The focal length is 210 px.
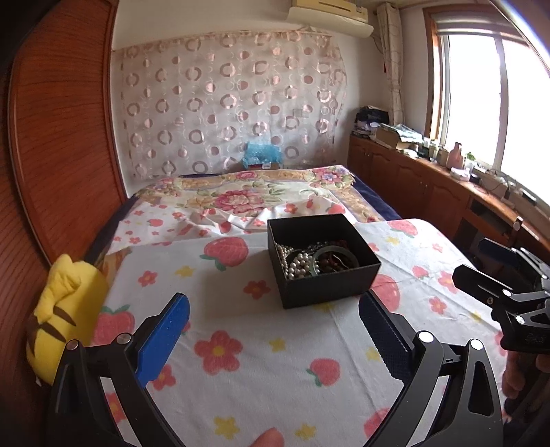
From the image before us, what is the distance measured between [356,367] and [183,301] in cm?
19.7

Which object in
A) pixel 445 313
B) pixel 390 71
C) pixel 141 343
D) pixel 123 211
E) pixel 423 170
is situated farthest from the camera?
pixel 390 71

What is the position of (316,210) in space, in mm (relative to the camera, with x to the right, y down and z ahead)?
(182, -101, 909)

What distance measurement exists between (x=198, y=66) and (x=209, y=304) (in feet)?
6.803

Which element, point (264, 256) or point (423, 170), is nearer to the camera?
point (264, 256)

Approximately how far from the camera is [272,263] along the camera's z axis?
31.9 cm

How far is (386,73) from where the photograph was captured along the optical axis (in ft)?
5.005

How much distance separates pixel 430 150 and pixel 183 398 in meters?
2.094

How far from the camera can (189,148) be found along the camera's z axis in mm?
1827

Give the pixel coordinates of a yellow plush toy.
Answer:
(65, 309)

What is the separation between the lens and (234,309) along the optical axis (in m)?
0.255

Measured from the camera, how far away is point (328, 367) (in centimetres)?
19.0

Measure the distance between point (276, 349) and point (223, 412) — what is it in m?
0.094

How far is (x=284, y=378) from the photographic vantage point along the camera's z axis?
0.596 ft

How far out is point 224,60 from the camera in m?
1.415

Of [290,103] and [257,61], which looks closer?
[257,61]

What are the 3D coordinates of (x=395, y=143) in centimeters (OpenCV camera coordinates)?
(101.1, -75.6, 143.9)

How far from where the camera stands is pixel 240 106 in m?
1.728
